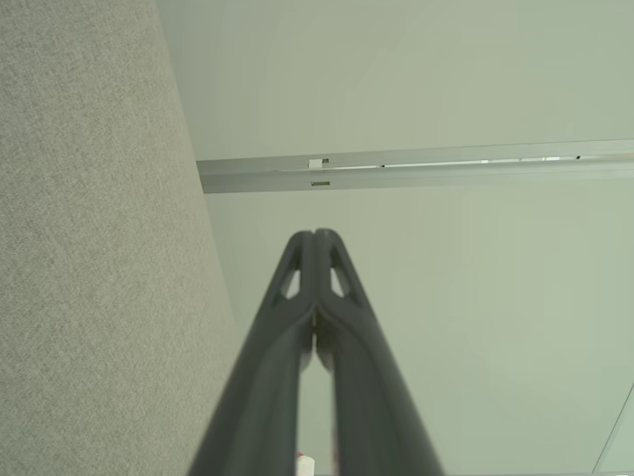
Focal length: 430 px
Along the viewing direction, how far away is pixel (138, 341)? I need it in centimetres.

29.1 cm

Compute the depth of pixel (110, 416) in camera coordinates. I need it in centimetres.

25.5 cm

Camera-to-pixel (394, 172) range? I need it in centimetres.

75.2 cm

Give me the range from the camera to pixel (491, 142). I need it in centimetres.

71.7 cm

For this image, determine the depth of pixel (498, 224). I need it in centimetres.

79.3 cm

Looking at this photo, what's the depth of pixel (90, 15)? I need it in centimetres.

23.7 cm

